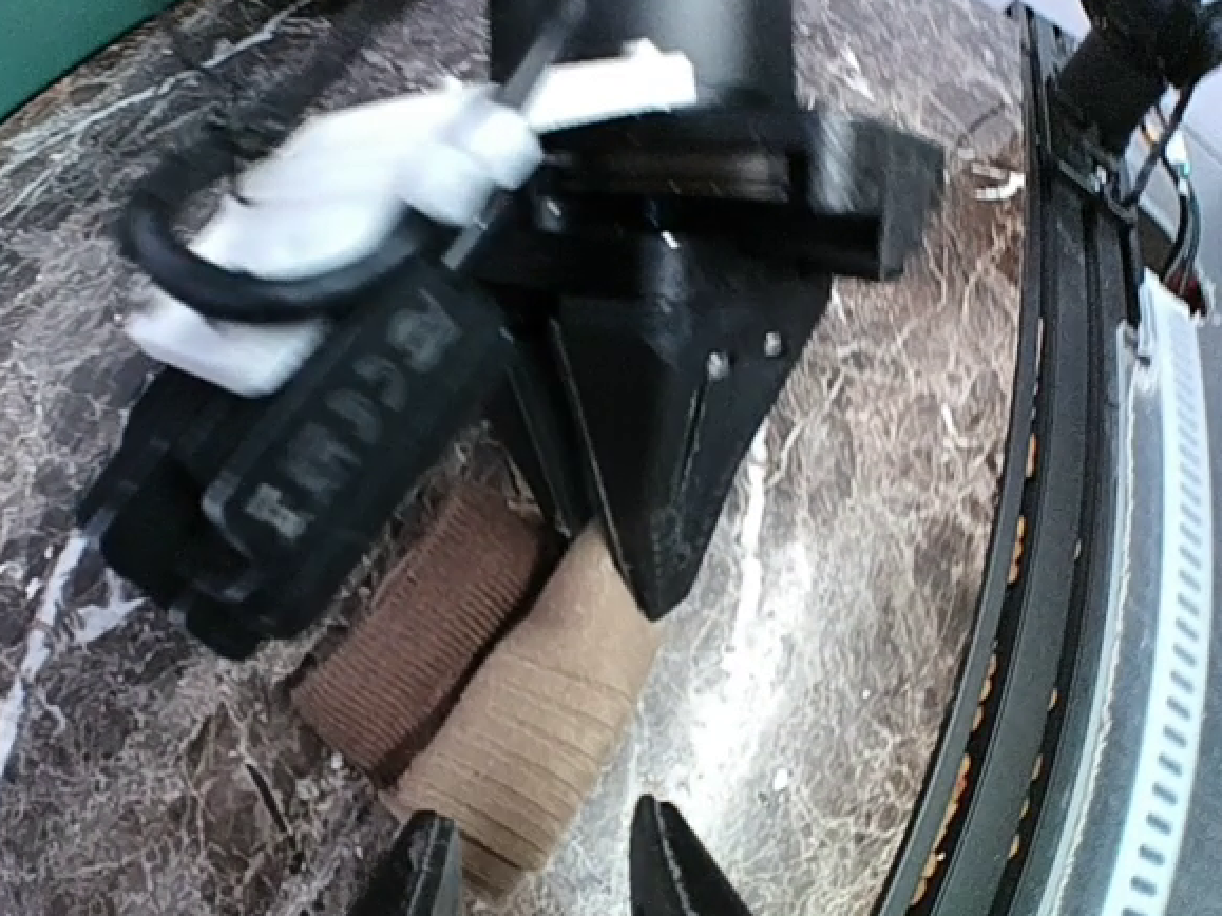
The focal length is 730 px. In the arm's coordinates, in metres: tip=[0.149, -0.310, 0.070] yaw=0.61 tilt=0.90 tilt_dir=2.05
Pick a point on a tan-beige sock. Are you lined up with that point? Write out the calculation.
Tan-beige sock: at (511, 767)
Spot straight below the gripper: (514, 826)
Offset right in the picture ≈ -0.001 m
Offset up in the picture ≈ 0.011 m
Picture right, in the arm's axes = (cos(yaw), sin(yaw)) = (cos(0.61), sin(0.61)) = (0.820, 0.573)
Picture up, in the arm's axes = (-sin(yaw), cos(yaw)) = (-0.573, 0.820)
Move = offset right × picture right + offset up × picture up = -0.001 × (0.820, 0.573) + 0.011 × (-0.573, 0.820) = (-0.007, 0.008) m
Target = tip + move = (0.149, -0.310) + (-0.007, 0.008) = (0.142, -0.302) m
Distance to move = √((-0.007)² + 0.008²) = 0.011 m
Lined up (within 0.02 m)? 0.011 < 0.02, so yes
